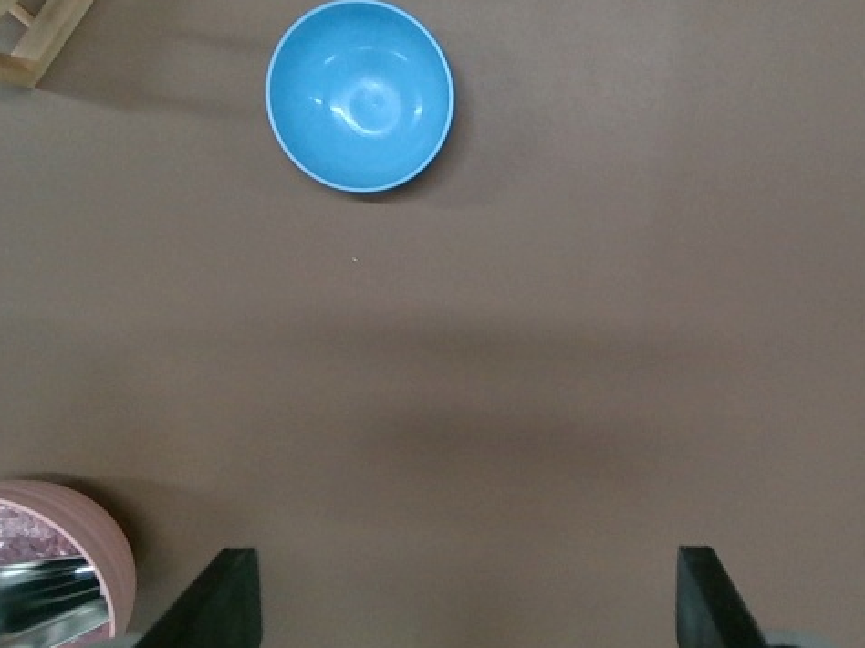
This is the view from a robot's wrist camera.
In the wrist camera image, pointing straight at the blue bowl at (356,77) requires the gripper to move up.
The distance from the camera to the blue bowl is 53.3 centimetres.
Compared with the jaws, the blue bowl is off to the left.
